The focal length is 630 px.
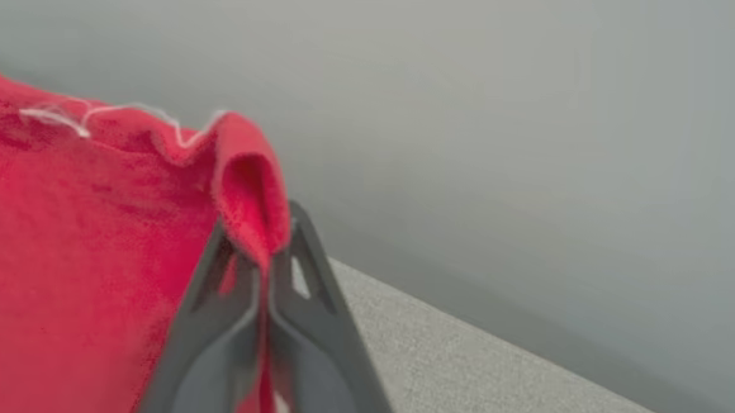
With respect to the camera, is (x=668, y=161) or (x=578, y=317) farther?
(x=578, y=317)

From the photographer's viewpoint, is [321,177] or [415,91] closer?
[415,91]

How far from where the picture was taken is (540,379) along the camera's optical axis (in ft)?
1.394

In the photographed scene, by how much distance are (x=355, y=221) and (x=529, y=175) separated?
0.200 meters

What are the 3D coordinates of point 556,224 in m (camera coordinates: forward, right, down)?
(0.537, 0.146, 0.014)

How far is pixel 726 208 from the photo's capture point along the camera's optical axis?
46.4 cm

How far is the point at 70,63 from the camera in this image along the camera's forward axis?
2.427 feet

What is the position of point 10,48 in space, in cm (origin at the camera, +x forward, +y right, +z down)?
(79.1, -50.1, -22.2)

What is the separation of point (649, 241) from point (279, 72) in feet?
1.077

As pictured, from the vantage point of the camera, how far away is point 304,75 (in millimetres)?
561

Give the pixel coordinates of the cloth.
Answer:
(250, 193)

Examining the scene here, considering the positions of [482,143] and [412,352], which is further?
[482,143]

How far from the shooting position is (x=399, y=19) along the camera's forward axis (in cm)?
47.8

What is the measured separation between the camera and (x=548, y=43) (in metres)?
0.439

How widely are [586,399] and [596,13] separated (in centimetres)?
23.9

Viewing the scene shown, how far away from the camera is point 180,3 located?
0.577 m

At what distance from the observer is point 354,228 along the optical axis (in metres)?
0.669

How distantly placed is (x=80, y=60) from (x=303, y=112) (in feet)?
1.110
